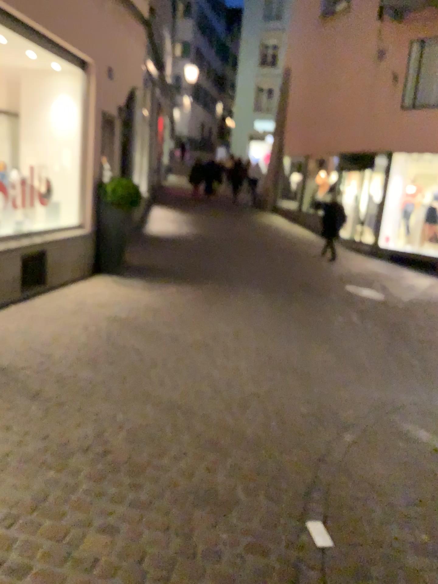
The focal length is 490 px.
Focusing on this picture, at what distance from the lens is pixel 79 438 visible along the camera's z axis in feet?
8.55

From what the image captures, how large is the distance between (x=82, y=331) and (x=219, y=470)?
2.36m

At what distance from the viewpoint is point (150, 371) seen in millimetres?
3848

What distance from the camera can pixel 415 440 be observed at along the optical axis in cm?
350

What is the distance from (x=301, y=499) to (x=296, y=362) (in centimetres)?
251

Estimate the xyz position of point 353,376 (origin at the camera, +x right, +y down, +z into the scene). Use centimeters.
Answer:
(136, 91, 490)

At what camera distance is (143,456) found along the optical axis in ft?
8.37

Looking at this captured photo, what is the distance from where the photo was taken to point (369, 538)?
2170mm

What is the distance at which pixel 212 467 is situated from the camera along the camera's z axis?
2562 millimetres

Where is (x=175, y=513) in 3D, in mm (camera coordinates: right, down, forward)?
(-184, 986, 2121)

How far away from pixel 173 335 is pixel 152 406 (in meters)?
1.74

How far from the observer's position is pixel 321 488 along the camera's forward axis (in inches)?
101

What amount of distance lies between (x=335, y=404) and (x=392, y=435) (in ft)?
1.91

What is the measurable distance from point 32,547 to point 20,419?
1013 mm

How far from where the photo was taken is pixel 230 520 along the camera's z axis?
2.15 metres

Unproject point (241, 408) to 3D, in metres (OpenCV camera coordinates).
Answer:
(0.17, 0.87, 3.48)

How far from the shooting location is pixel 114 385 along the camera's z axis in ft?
11.2
